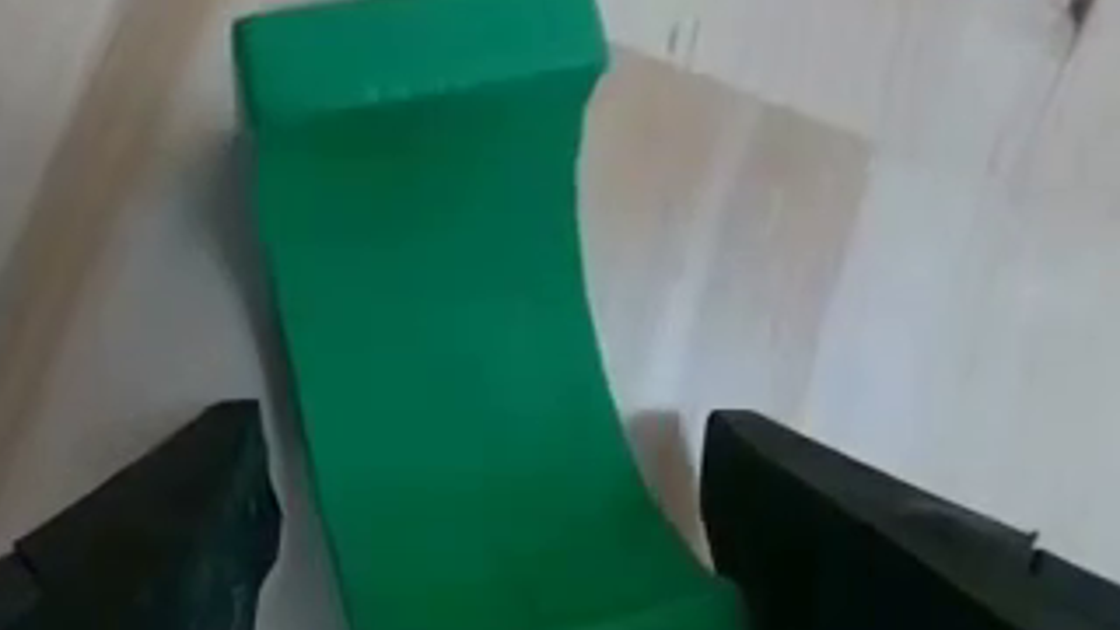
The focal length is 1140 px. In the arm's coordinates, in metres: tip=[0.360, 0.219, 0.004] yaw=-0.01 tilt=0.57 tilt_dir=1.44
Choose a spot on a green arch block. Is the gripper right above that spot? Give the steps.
Green arch block: at (547, 624)
Where the gripper would land: (503, 449)
Offset right in the picture ≈ 0.000 m
Offset up in the picture ≈ -0.014 m
Picture right, in the arm's axes = (cos(yaw), sin(yaw)) = (cos(-0.01), sin(-0.01)) = (1.000, -0.010)
Picture up, in the arm's axes = (-sin(yaw), cos(yaw)) = (0.010, 1.000)
Move = offset right · picture right + offset up · picture up = 0.000 · (1.000, -0.010) + (-0.014) · (0.010, 1.000) = (0.000, -0.014) m
Target = tip + move = (0.360, 0.219) + (0.000, -0.014) = (0.360, 0.205) m
Length of the move = √(0.000² + (-0.014)²) = 0.014 m
Lined up (within 0.02 m)? 0.014 < 0.02, so yes
